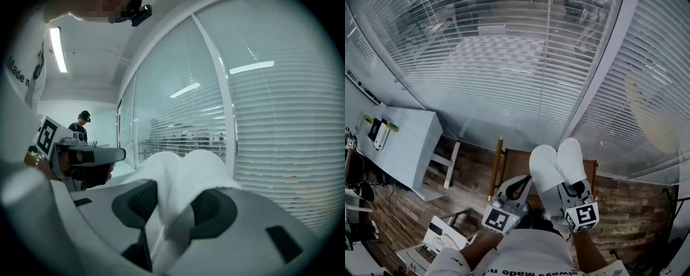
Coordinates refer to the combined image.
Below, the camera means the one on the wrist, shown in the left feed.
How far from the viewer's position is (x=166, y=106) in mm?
538

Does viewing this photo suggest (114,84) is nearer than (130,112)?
No

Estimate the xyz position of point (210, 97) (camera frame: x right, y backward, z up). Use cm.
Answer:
(16.0, -32.6, 18.6)

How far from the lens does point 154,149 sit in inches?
25.96

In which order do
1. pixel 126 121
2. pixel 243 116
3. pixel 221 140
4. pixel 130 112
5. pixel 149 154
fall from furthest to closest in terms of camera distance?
pixel 126 121 > pixel 130 112 > pixel 149 154 > pixel 221 140 > pixel 243 116

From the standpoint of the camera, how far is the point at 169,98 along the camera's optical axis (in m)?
0.518

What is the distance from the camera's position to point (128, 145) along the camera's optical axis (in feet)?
3.993

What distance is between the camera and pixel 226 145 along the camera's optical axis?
273 millimetres

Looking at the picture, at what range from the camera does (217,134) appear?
0.315 metres

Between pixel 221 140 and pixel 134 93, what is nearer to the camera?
pixel 221 140

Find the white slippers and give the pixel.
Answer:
[180, 175]

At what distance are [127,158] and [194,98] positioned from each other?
4.662 ft

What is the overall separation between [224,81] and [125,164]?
154.6cm

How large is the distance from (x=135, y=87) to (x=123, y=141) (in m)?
1.027

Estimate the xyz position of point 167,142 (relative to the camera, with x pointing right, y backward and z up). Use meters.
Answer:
(-0.050, -0.543, -0.026)

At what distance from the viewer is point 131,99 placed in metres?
1.101

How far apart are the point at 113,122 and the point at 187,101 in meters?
2.873

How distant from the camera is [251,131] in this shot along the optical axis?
0.226 meters
